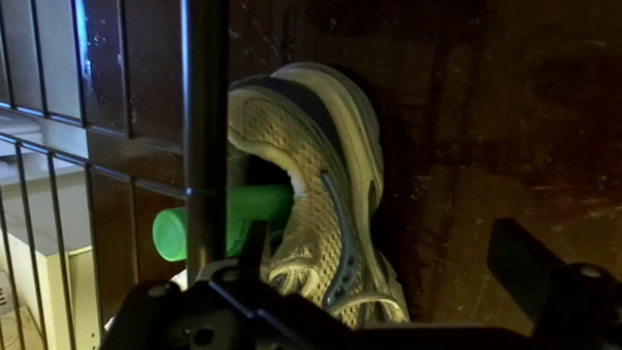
What's the camera's distance to the rack tube at (205, 117)? In centimetres, please. Return JSON.
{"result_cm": 13.5}
I want to know how far the spot at (303, 190) is from the camera. In centimetres, please. Return JSON.
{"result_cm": 21.4}
Which one is more distant from the lens: the spot at (451, 297) or the matching sneaker at (330, 202)? Return JSON.
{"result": "spot at (451, 297)"}
Depth to the green cylinder at (257, 208), please. In centimetres, please. Return JSON.
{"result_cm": 21.3}
